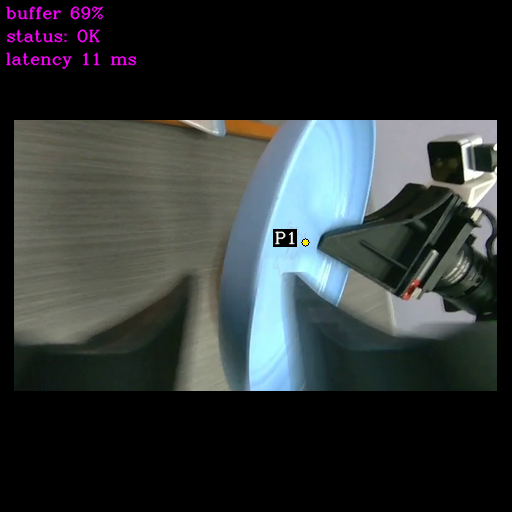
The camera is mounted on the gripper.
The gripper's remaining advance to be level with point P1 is 72 mm.
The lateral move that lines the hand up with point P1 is 44 mm to the right.
